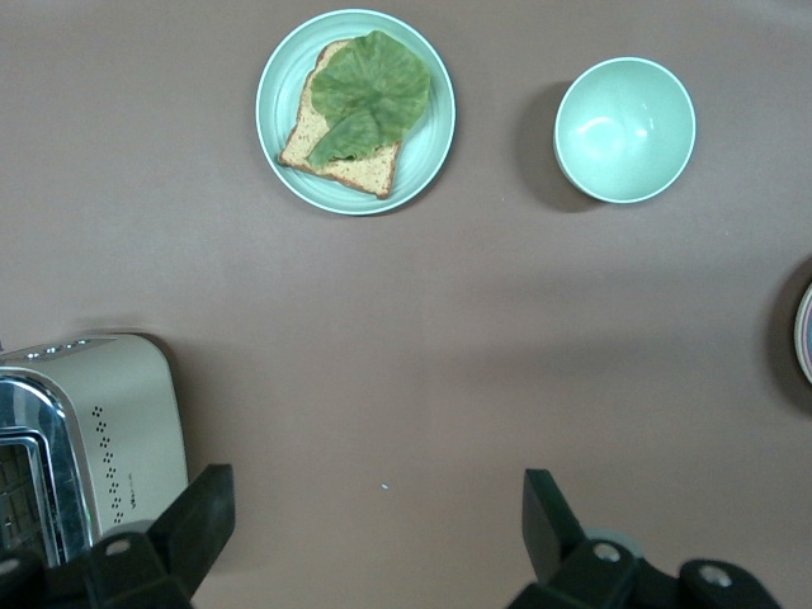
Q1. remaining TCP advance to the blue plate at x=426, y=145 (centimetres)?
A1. 36.2 cm.

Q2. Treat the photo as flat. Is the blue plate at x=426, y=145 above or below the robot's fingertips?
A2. Above.

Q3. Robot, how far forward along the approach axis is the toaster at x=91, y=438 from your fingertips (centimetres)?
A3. 21.8 cm.

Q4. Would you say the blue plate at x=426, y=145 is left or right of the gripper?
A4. Right.

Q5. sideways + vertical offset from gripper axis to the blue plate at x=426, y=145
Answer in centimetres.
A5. Right 2.7 cm / up 20.1 cm.

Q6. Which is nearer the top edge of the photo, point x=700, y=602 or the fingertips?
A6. The fingertips.

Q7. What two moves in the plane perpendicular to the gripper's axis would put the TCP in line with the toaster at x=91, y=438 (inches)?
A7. Left 9.6 in / down 2.3 in.

